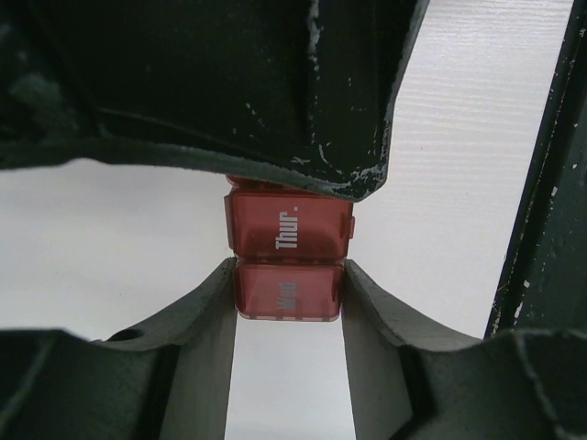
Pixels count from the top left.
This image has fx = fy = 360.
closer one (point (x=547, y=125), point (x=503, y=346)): point (x=503, y=346)
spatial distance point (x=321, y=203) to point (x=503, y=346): 7.9 centimetres
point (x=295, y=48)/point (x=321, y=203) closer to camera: point (x=295, y=48)
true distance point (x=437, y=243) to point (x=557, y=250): 8.9 centimetres
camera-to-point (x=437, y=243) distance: 28.8 centimetres
